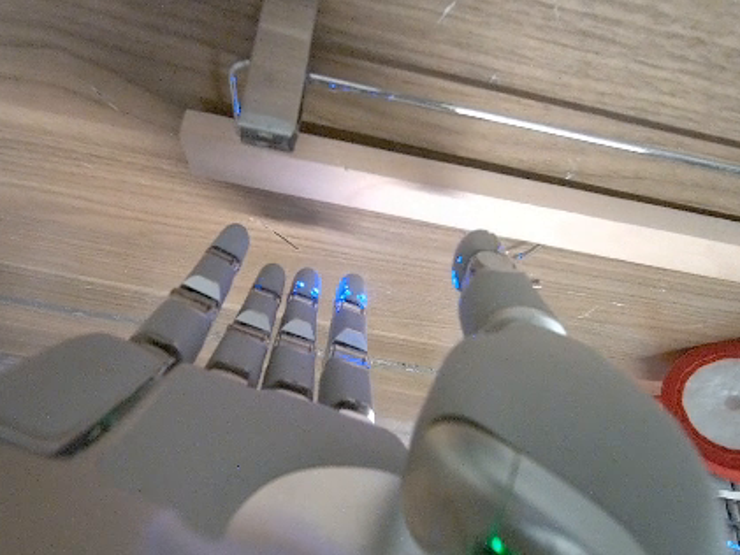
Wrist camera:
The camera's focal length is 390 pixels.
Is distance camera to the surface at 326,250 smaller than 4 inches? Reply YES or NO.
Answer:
NO
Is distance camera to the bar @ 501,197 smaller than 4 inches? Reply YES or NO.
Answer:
NO
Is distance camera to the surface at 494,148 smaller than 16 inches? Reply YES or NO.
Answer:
YES
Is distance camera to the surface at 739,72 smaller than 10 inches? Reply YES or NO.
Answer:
YES
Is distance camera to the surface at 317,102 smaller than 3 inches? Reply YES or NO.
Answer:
NO
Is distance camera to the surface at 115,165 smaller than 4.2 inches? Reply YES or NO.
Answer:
NO
